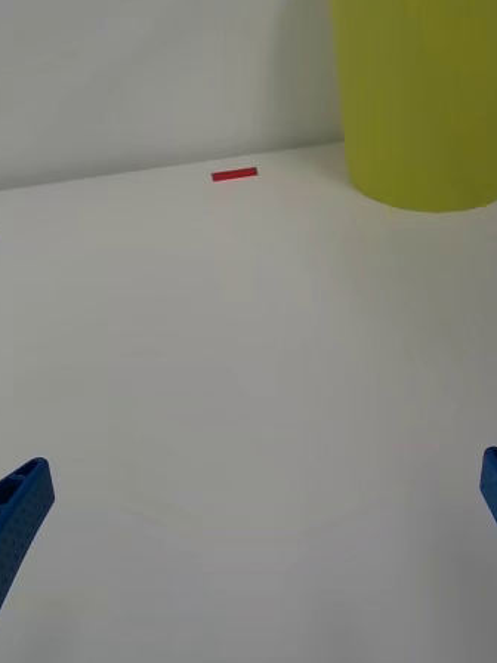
am i right that the light green bin at pixel (456, 36) is further from camera than point (142, 187)
Format: JSON
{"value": false}
Depth check: which is nearer the camera, point (440, 407) or point (252, 313)? Format: JSON
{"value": "point (440, 407)"}
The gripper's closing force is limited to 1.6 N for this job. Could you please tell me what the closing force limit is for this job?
The closing force limit for this job is 1.6 N.
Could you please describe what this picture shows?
A yellow-green container-like object stands on a plain white surface near a small red strip, with blue gripper fingers at the lower left and right edges.
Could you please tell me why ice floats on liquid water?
Ice floats because water expands as it freezes, making ice less dense than liquid water.
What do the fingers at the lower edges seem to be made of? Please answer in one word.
Plastic
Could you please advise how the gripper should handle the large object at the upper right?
Approach it slowly and make gentle contact so that it doesn't tip over or slide into the wall.
